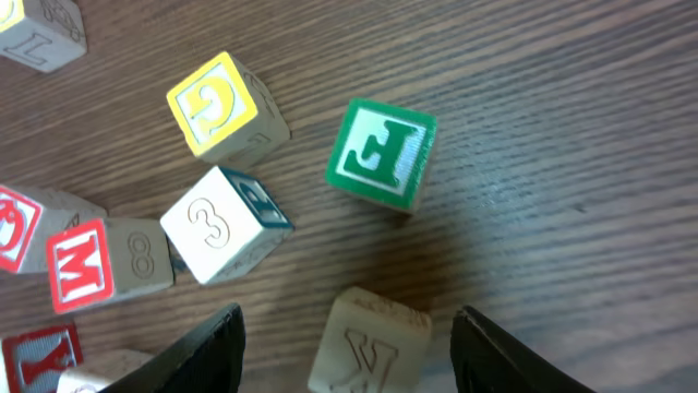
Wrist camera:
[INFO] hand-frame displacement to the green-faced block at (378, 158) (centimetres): right by 1 / up by 4 / forward by 3
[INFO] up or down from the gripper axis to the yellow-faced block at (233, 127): up
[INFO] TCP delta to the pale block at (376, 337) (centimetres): right by 1 / down by 1 / forward by 1
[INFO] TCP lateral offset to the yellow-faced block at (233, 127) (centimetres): left by 4
